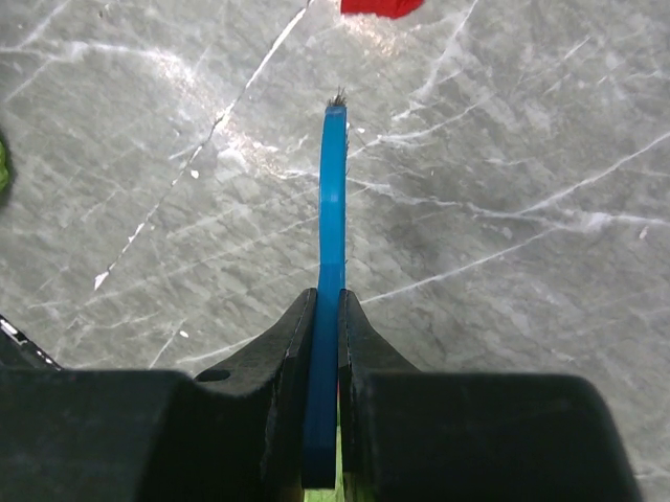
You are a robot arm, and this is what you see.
Prompt: Judging by depth only, is the blue brush at pixel [333, 199] nearer to the viewer than the spot at [99, 97]? (yes/no)
Response: Yes.

Prompt: Judging by depth only, is the spot at [455, 455] nearer to the viewer than the spot at [578, 357]? (yes/no)
Response: Yes.

Prompt: Judging by depth only, is the spot at [345, 51] nearer to the viewer than the spot at [119, 149]? (yes/no)
Response: Yes.

Prompt: How far from the blue brush at pixel [333, 199] is the spot at [15, 198]? Use mm. Tell me briefly.
Response: Around 347 mm.

Prompt: If you stretched a string from the spot at [99, 97] straight to the spot at [119, 149], how long would it be? Use mm. Tell me briefly.
Response: Straight line: 39 mm.

Prompt: Work out how far the spot at [15, 198] is from the camera's viewpoint. Use mm. Tell me briefly.
Response: I'd estimate 348 mm.

Prompt: From this vantage point, how far off is the spot at [292, 244]? Use mm. Tell me briefly.
Response: Around 314 mm.

Prompt: Measure how far the spot at [292, 244] and the spot at [345, 51] are from each other. Use mm. Tell me briefly.
Response: Straight line: 139 mm.

